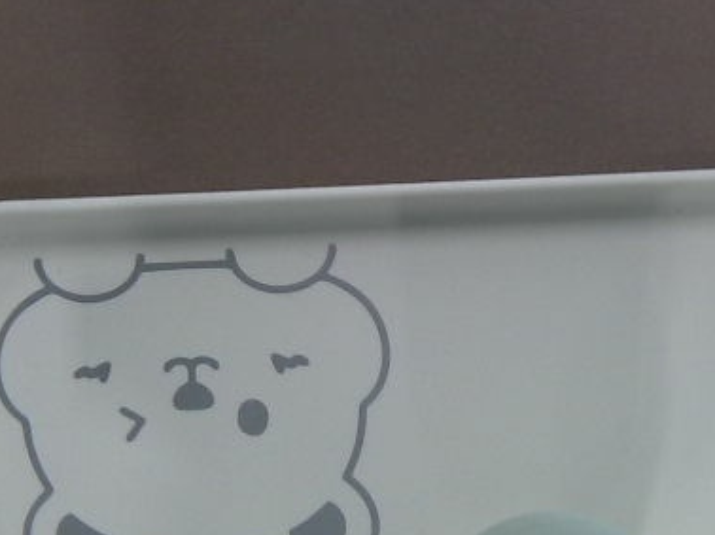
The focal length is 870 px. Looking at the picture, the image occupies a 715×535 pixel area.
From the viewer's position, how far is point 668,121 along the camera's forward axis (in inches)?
8.98

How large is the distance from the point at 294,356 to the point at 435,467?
0.155 feet

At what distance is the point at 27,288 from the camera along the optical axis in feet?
0.74

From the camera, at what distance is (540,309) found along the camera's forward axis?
8.92 inches

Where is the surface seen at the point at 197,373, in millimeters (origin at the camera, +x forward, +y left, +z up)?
(227, 42, -28)

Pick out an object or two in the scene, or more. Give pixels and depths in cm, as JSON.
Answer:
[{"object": "bear", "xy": [191, 416], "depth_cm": 22.7}]

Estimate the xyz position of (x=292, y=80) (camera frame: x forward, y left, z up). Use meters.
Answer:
(0.228, 0.017, 0.048)

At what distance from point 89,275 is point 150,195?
26 mm

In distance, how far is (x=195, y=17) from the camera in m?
0.23

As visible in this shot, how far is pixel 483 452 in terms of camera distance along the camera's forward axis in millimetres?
227

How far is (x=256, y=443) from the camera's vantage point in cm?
22.7

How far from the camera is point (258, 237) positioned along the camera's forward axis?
0.23 metres

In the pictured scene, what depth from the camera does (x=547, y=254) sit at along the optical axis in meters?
0.23

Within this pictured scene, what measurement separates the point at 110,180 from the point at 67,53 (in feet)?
0.11

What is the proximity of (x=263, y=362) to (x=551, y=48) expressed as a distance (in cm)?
11.0
